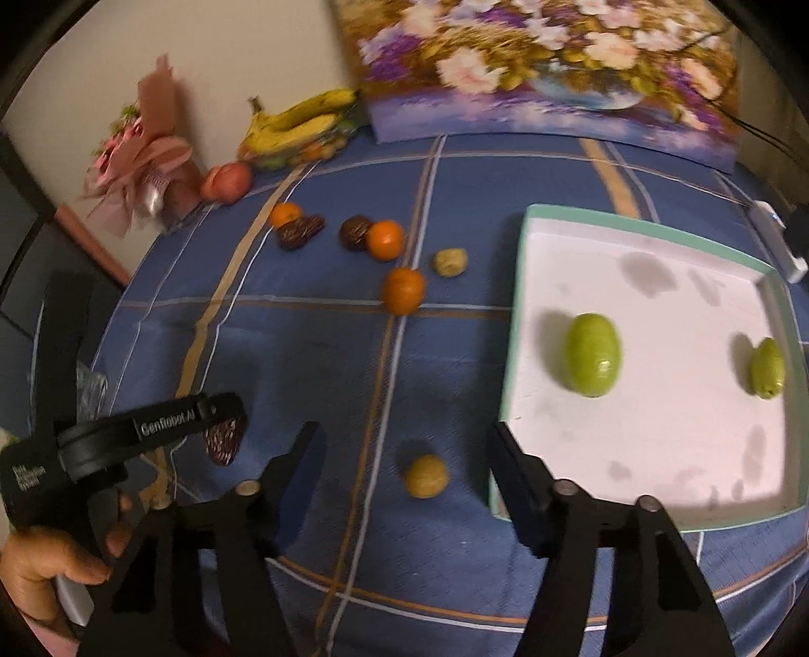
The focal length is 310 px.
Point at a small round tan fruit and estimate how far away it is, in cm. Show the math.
Position in the image: (426, 475)
Edges: (403, 486), (447, 468)
Apparent span = sqrt((447 - 403)**2 + (486 - 468)**2) = 48 px
Real span ~ 2.6 cm
Depth = focal length * real span / apparent span = 310 * 2.6 / 48 = 16.8 cm
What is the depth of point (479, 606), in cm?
13.2
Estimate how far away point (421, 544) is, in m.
0.160
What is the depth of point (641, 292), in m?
0.190
